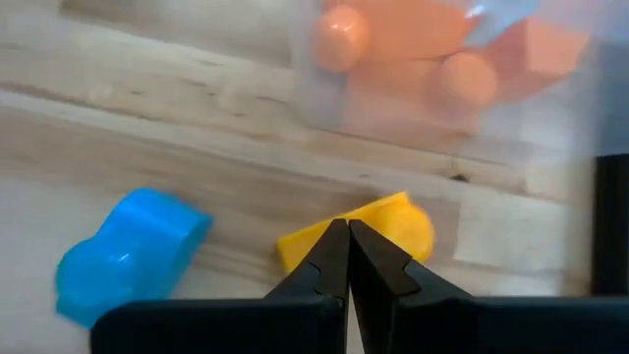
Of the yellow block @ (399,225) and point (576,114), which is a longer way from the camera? point (576,114)
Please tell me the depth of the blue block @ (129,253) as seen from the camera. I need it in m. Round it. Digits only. 0.12
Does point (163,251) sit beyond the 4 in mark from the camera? yes
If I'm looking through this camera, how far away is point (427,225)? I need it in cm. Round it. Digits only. 16
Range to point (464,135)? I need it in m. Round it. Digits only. 0.20
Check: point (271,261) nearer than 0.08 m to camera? no
